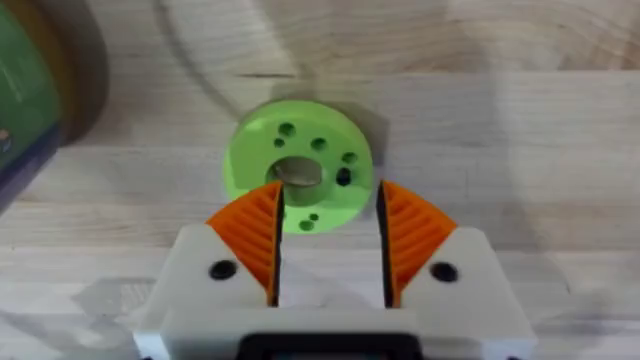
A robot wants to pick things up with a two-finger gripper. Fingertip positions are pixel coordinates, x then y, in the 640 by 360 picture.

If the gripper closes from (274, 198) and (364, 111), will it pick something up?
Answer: Yes

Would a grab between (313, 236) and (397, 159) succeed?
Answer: No

